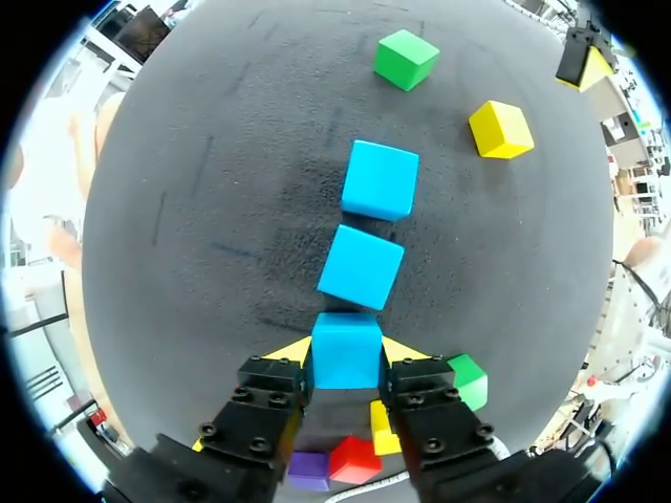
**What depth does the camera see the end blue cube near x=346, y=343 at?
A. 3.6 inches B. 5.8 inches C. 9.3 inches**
A. 3.6 inches

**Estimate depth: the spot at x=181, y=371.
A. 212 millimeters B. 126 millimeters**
B. 126 millimeters

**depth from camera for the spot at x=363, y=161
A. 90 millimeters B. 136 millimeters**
A. 90 millimeters

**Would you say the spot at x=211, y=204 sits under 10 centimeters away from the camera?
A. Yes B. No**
B. No

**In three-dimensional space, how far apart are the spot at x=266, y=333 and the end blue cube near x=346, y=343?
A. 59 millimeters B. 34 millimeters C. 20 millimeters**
A. 59 millimeters

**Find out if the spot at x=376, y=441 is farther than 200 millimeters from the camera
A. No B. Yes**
A. No

